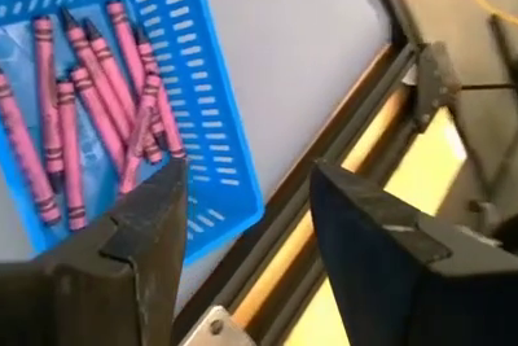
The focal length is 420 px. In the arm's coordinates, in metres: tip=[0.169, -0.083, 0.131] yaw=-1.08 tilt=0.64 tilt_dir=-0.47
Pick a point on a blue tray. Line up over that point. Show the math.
Blue tray: pixel (110, 101)
Spot straight below the gripper: (94, 142)
Offset right in the picture ≈ 0.008 m
Offset up in the picture ≈ 0.023 m
Picture right, in the arm's axes = (cos(yaw), sin(yaw)) = (cos(-1.08), sin(-1.08)) = (0.471, -0.882)
Picture up, in the arm's axes = (-sin(yaw), cos(yaw)) = (0.882, 0.471)
Move = offset right × picture right + offset up × picture up = 0.008 × (0.471, -0.882) + 0.023 × (0.882, 0.471) = (0.024, 0.004) m
Target = tip + move = (0.169, -0.083) + (0.024, 0.004) = (0.193, -0.079) m
Length of the move = √(0.024² + 0.004²) = 0.024 m
Lined up before moving (within 0.02 m)? 0.024 ≥ 0.02, so no
